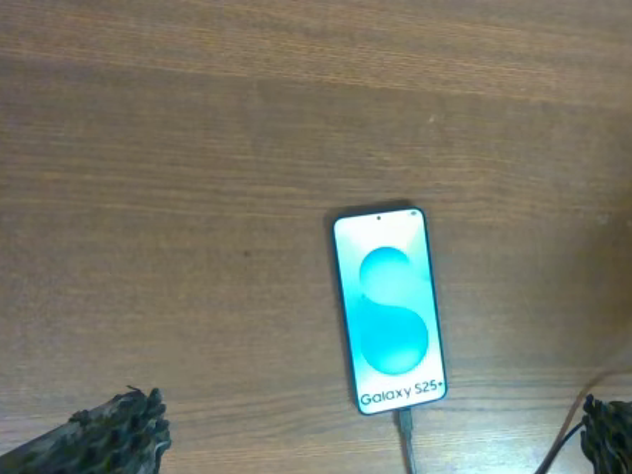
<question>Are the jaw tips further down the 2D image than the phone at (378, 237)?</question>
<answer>Yes.</answer>
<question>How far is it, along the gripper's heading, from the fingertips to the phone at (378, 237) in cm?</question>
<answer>26.2 cm.</answer>
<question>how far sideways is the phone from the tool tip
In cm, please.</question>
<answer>Left: 0.4 cm.</answer>
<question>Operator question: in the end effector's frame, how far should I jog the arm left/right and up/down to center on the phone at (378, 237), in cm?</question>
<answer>Left: 0.4 cm, down: 7.3 cm.</answer>
